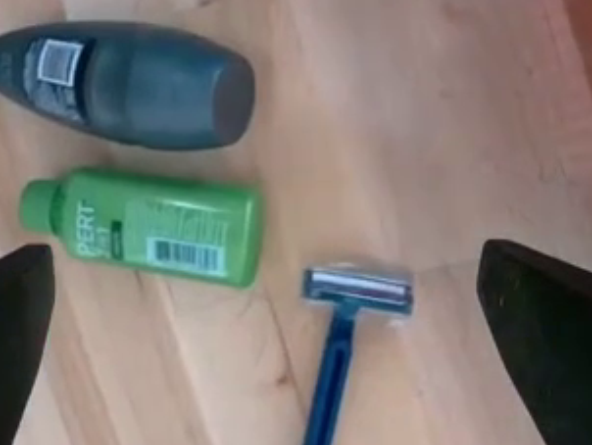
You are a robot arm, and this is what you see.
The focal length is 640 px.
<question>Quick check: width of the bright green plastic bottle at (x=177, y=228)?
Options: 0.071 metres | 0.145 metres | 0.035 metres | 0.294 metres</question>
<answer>0.035 metres</answer>
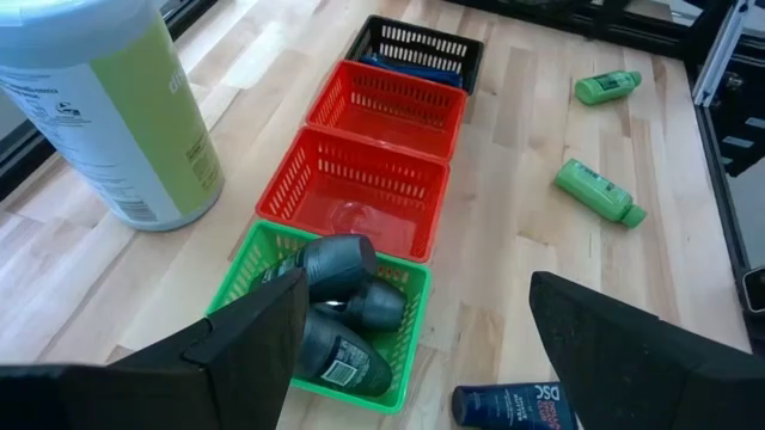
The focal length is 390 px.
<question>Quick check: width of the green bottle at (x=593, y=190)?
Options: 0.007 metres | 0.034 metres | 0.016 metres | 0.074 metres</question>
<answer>0.034 metres</answer>
